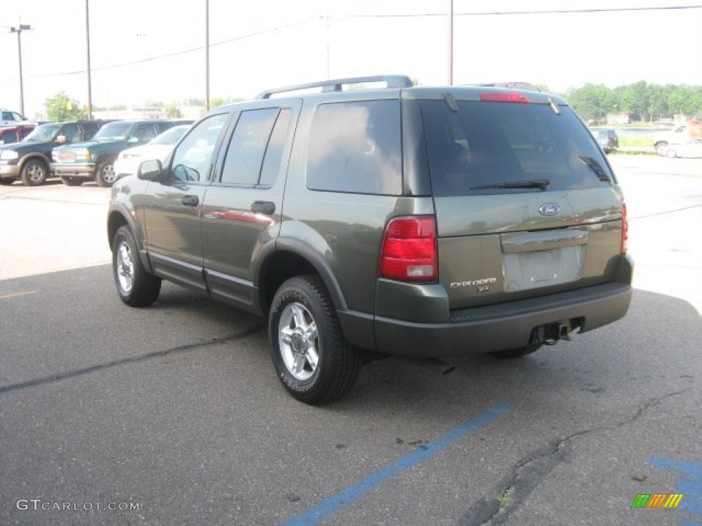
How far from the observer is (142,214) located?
6.13 m

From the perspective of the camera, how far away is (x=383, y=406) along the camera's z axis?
428 centimetres

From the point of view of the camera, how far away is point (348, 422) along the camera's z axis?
4.05 meters

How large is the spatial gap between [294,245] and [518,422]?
64.6 inches

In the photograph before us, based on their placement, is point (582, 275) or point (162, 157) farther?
point (162, 157)

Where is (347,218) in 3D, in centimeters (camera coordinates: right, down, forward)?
(-2, -25, 388)

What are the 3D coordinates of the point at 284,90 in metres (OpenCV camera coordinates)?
(-0.48, -1.25, 5.14)

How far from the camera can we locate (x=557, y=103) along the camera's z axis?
4.43 metres

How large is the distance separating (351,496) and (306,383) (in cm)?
113

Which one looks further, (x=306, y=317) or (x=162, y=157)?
(x=162, y=157)

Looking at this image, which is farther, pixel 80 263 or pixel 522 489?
pixel 80 263

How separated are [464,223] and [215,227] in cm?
208

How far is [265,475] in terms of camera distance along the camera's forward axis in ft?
11.2

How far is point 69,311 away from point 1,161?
16618 millimetres

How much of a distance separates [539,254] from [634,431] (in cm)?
109

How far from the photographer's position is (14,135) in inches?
1034

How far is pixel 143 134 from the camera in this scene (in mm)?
20141

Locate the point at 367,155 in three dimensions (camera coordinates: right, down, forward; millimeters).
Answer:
(93, -592, 3920)

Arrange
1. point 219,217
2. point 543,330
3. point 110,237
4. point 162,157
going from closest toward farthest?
point 543,330 → point 219,217 → point 110,237 → point 162,157

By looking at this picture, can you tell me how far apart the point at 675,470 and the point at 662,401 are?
944 mm

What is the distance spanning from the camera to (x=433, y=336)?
357 centimetres

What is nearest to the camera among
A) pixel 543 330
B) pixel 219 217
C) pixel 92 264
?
pixel 543 330

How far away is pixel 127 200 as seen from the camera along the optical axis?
6.41 m
